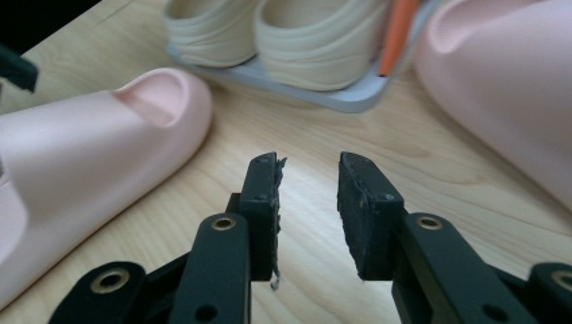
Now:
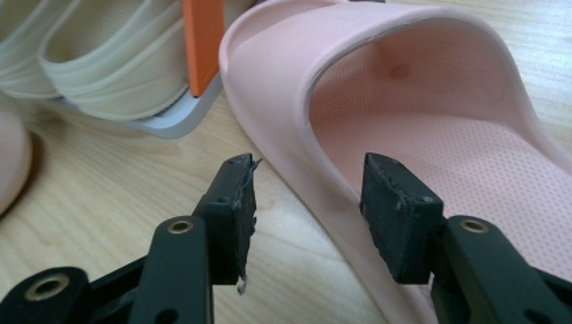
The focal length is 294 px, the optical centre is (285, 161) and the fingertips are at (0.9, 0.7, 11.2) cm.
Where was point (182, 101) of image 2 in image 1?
[366, 80]
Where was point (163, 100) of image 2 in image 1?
[352, 76]
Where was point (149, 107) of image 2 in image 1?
[341, 80]
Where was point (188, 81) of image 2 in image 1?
[376, 61]
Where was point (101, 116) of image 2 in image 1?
[295, 84]
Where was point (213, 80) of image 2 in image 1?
[396, 63]
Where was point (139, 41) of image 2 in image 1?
[358, 16]
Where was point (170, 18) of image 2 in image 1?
out of view
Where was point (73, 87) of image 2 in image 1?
[285, 51]
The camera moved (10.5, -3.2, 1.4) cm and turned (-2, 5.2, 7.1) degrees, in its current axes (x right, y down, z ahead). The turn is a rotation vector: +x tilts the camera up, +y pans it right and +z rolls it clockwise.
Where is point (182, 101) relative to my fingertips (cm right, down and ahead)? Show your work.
In image 1: (366, 80)
Lens distortion: small
Corrected for the turn = (366, 80) rotated by (2, -5.2, -7.1) degrees = (328, 63)
Parallax in x = 328 - 182 = 146 px
Pixels from centre = 328 - 285 = 43 px
Depth = (focal length * move right - pixels from centre * move ahead) / parallax = (294 * 10.5 - 43 * 1.4) / 146 = (3087 - 60.2) / 146 = 3026.8 / 146 = 20.7 cm
Right of the camera = (x - centre x) * depth / focal length = (182 - 285) * 20.7 / 294 = -7.3 cm
Down from the camera = (y - centre y) * depth / focal length = (101 - 161) * 20.7 / 294 = -4.2 cm
Offset = (right, down, depth) - fingertips = (-7.3, -4.2, 20.7) - (0.9, 0.7, 11.2) = (-8.2, -4.9, 9.5) cm
Between the fingers? no
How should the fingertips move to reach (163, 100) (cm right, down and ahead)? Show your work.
In image 1: (352, 76)
Lens distortion: small
Corrected for the turn = (352, 76) rotated by (2, -5.2, -7.1) degrees = (314, 60)
Parallax in x = 314 - 163 = 151 px
Pixels from centre = 314 - 285 = 29 px
Depth = (focal length * move right - pixels from centre * move ahead) / parallax = (294 * 10.5 - 29 * 1.4) / 151 = (3087 - 40.6) / 151 = 3046.4 / 151 = 20.2 cm
Right of the camera = (x - centre x) * depth / focal length = (163 - 285) * 20.2 / 294 = -8.4 cm
Down from the camera = (y - centre y) * depth / focal length = (100 - 161) * 20.2 / 294 = -4.2 cm
Offset = (right, down, depth) - fingertips = (-8.4, -4.2, 20.2) - (0.9, 0.7, 11.2) = (-9.3, -4.9, 9.0) cm
Between the fingers? no
